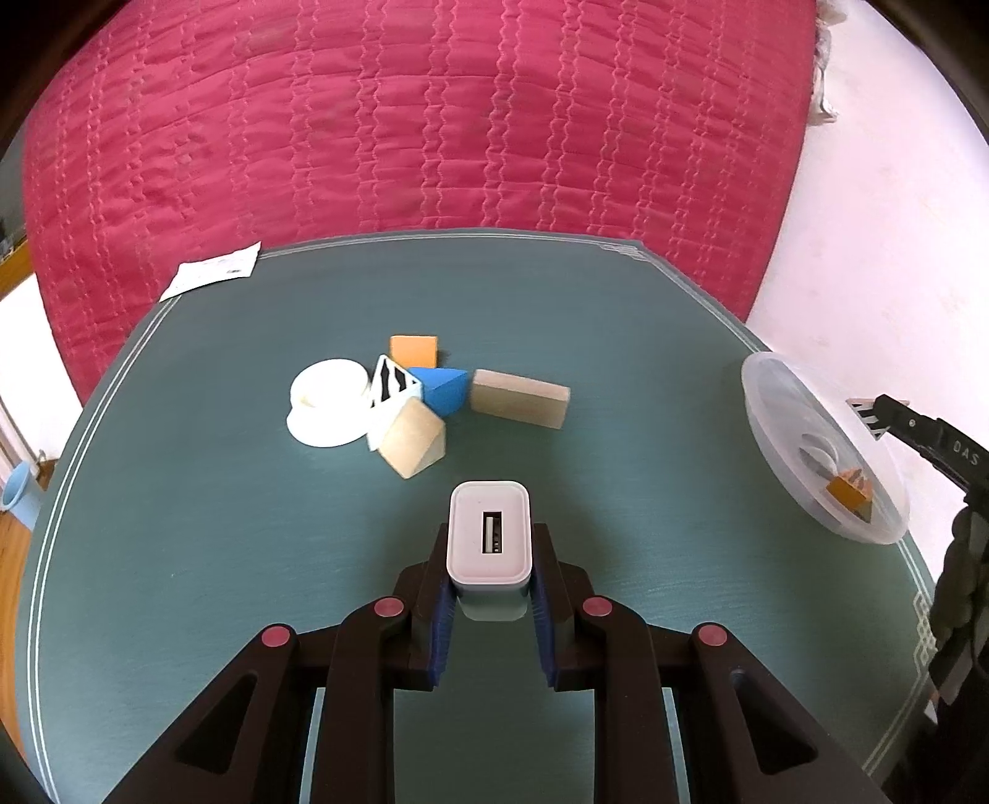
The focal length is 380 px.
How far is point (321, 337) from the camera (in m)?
0.29
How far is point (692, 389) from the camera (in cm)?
29.9
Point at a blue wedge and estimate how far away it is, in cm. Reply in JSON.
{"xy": [445, 389], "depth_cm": 22.6}
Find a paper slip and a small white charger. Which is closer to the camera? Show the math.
Paper slip: pixel (213, 275), depth ≈ 37.0 cm
Small white charger: pixel (489, 531), depth ≈ 9.5 cm
Compare the depths: 9.5 < 37.0
Answer: small white charger
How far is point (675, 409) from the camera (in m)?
0.28
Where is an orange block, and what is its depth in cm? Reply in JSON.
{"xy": [412, 350], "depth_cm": 23.8}
